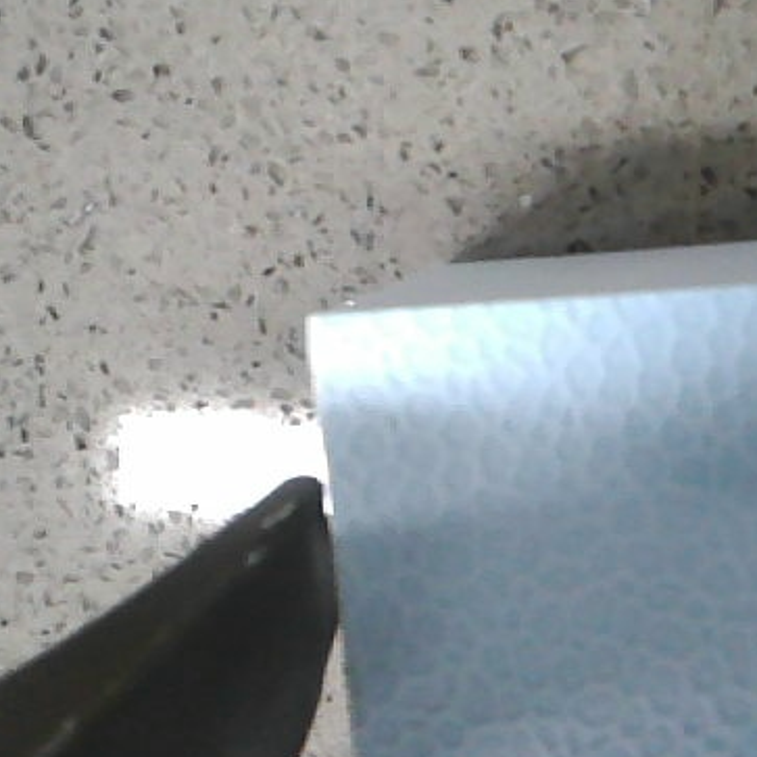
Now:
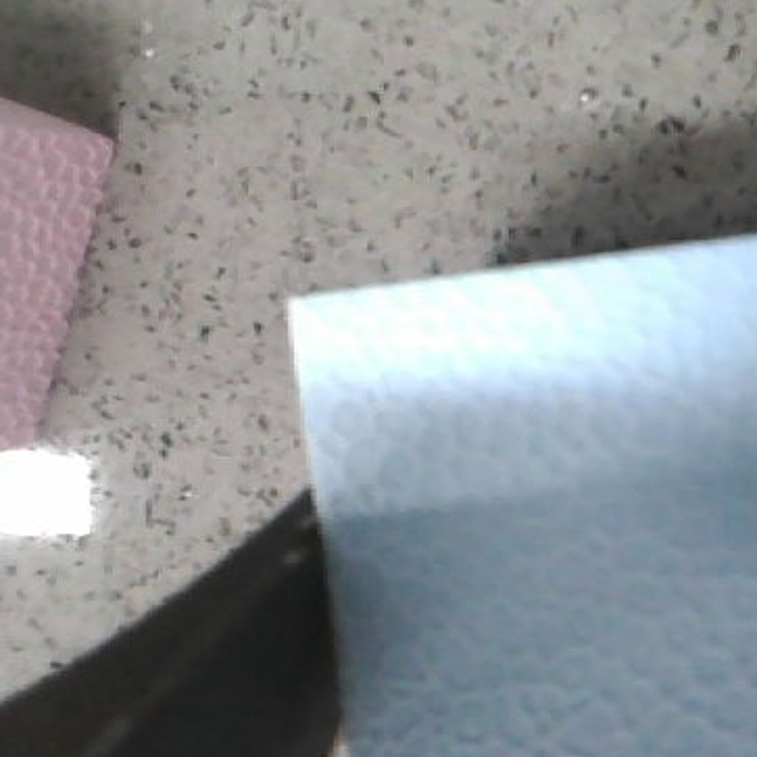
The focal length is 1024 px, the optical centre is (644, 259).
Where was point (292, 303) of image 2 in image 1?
moved
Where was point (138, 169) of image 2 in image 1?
out of view
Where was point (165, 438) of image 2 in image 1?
out of view
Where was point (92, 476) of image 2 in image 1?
out of view
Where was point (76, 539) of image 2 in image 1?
out of view
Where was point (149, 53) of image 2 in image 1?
out of view
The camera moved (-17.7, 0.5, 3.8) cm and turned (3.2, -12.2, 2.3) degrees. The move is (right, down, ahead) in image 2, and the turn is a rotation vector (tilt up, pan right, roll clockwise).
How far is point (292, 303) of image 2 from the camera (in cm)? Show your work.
In image 1: it moved, so can't triangulate
Estimated depth ≈ 9.7 cm
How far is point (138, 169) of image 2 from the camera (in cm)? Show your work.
In image 1: out of view, so can't triangulate
Estimated depth ≈ 18.5 cm
